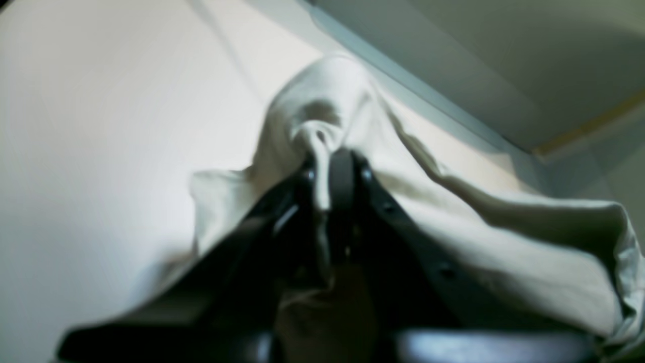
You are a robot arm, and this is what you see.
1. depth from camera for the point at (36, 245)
Somewhere near 7.7 inches.
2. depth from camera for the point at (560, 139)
Somewhere near 26.7 inches.
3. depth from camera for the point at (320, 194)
Somewhere near 4.1 inches.
